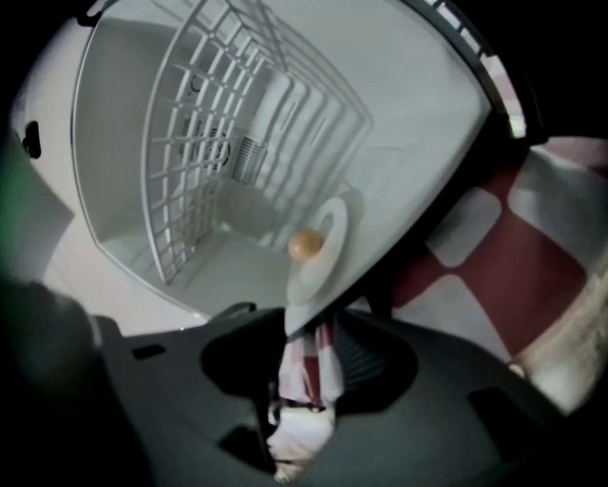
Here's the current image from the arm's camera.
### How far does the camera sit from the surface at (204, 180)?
about 7 inches

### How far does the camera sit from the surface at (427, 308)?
about 3 inches

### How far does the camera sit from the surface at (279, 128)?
about 8 inches

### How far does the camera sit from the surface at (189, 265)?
about 9 inches

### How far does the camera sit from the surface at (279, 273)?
about 12 inches

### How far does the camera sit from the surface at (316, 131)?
about 8 inches

